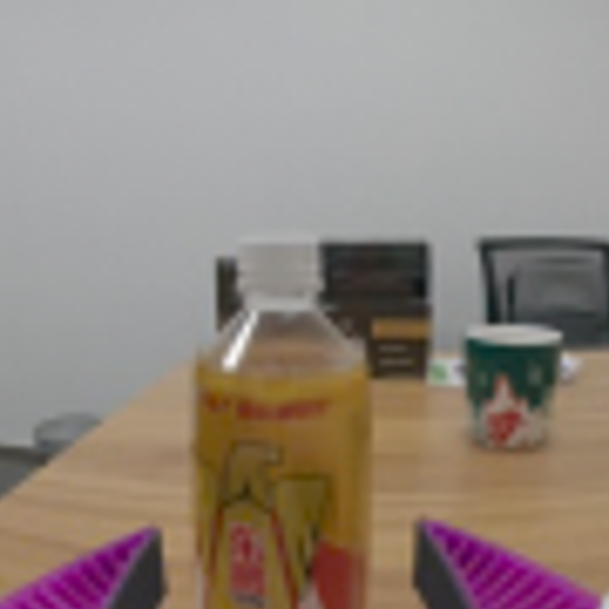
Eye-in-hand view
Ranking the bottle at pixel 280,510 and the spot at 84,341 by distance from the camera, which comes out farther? the spot at 84,341
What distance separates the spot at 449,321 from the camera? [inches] ~73.3 in
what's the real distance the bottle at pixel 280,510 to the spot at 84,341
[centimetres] ~190.8 cm
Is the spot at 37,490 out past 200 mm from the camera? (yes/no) yes
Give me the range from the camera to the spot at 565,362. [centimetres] ~69.6 cm
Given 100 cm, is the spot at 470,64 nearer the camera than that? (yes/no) no
